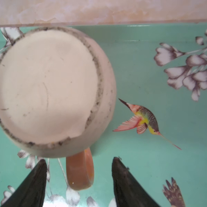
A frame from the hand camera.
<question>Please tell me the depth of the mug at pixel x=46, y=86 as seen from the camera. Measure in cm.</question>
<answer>about 7 centimetres</answer>
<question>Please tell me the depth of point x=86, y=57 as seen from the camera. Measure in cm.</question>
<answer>about 7 centimetres</answer>
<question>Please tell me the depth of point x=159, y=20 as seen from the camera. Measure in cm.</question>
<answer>about 18 centimetres</answer>
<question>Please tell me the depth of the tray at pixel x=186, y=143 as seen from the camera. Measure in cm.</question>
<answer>about 16 centimetres</answer>
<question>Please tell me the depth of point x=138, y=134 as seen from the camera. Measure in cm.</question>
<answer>about 16 centimetres</answer>
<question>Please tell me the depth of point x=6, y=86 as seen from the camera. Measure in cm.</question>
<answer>about 6 centimetres</answer>
